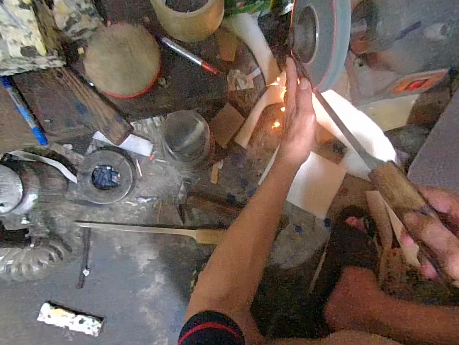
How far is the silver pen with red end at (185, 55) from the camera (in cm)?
35.5
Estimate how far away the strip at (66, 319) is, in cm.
51.4
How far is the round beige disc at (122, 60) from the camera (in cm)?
34.0
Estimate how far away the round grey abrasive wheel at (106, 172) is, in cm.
51.4
